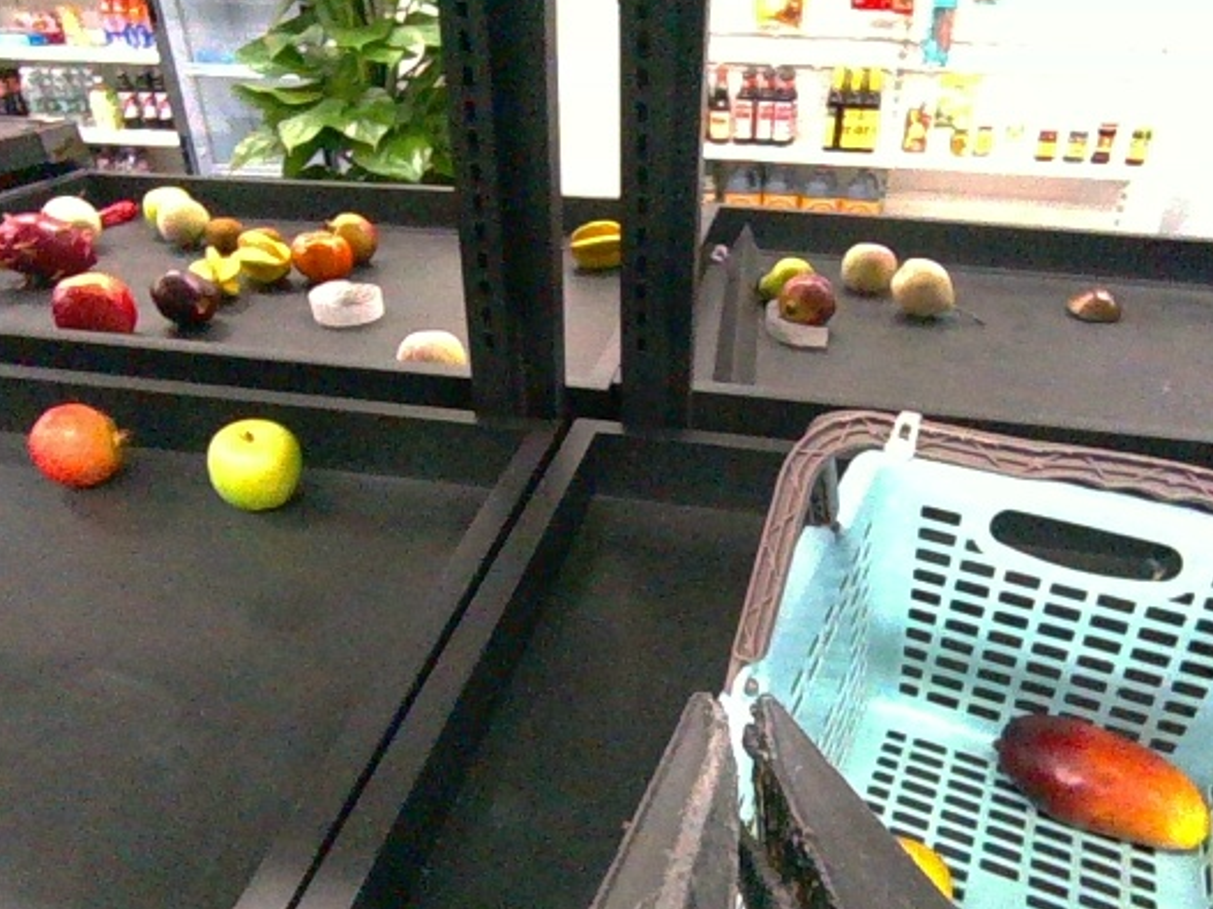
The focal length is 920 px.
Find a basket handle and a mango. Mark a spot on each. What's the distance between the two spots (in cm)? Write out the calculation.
Basket handle: pixel (842, 434), depth ≈ 39.4 cm
Mango: pixel (1089, 776), depth ≈ 54.4 cm
Difference in the image plane ≈ 25.9 cm
Depth difference = 54.4 - 39.4 = 15.0 cm
Total distance = sqrt(difference in the image plane^2 + depth difference^2) = sqrt(25.9^2 + 15.0^2) = 29.9 cm
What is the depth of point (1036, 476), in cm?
37.6
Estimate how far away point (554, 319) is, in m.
0.866
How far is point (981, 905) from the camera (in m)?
0.517
